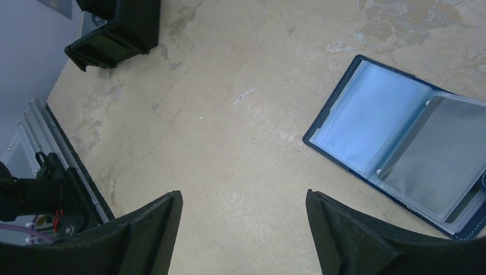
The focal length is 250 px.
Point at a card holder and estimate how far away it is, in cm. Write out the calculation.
Pixel: (395, 129)
Edge pixels: (385, 194), (450, 93)
Size in pixels = sqrt((450 - 385)^2 + (194 - 93)^2) = 120 px
Actual size ≈ 9.8 cm
Depth = focal length * actual size / size in pixels = 250 * 9.8 / 120 = 20.4 cm
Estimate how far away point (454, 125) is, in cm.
19.1
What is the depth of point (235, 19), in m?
0.34
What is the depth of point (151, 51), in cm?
42.2
